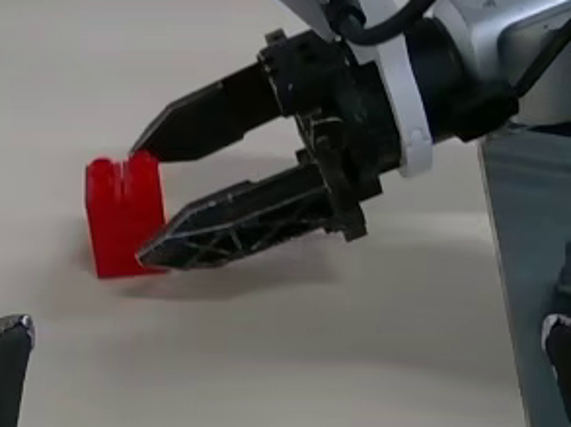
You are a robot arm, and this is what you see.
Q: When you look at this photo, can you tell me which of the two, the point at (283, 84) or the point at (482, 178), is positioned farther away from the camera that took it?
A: point at (482, 178)
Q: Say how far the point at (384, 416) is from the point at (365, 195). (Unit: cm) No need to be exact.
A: 9
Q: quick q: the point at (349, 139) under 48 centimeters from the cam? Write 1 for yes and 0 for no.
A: 1
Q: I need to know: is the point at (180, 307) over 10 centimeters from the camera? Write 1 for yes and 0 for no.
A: 1
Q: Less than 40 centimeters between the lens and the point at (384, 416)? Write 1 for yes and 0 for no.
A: 1
